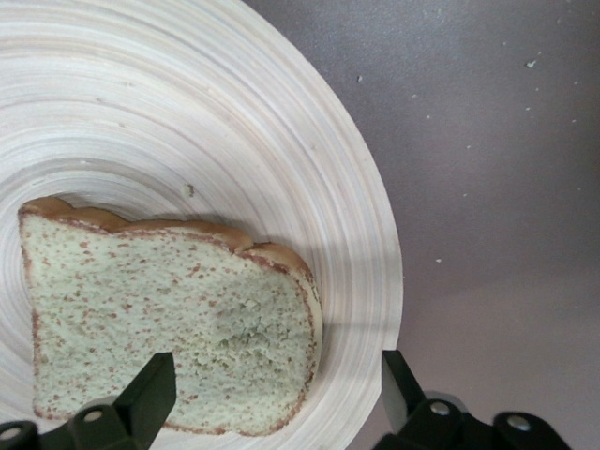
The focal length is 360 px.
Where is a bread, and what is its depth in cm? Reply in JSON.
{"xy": [124, 291], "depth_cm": 16.4}
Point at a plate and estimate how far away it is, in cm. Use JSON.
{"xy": [144, 110], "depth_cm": 14.5}
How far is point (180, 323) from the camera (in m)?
0.169
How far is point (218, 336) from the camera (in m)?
0.170
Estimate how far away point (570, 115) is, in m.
0.183
